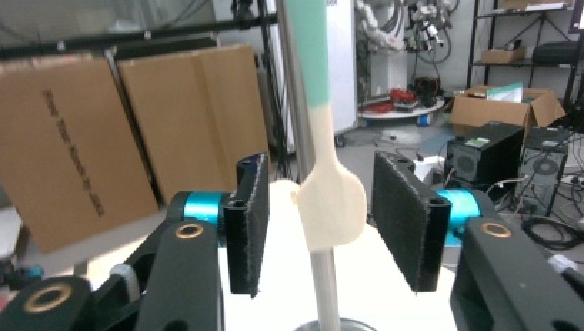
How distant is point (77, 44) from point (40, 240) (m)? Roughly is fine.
Approximately 1.2 m.
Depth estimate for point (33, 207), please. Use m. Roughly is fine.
Approximately 1.6 m.
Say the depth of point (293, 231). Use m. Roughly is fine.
Approximately 0.5 m.
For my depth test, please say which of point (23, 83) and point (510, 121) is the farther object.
Point (510, 121).
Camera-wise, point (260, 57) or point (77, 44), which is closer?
Point (77, 44).
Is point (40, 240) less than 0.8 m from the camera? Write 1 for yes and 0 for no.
0
